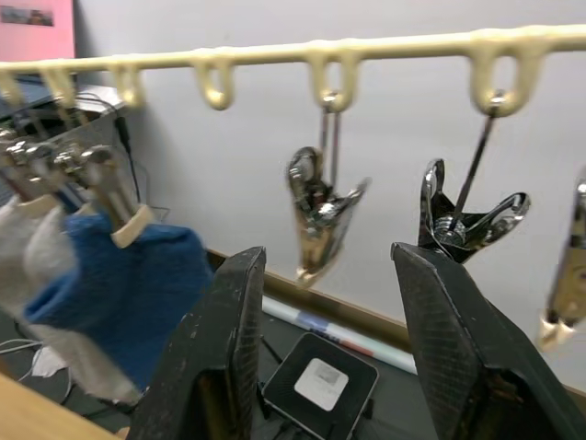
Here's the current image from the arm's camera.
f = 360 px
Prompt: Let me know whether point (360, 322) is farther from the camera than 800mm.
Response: Yes.

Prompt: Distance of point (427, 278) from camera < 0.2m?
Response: Yes.

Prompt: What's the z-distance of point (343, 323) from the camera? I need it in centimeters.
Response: 107.7cm.

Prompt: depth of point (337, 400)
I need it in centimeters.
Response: 87.4cm.

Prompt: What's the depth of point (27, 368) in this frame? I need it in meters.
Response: 0.958m.

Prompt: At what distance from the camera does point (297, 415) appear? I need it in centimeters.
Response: 85.1cm.

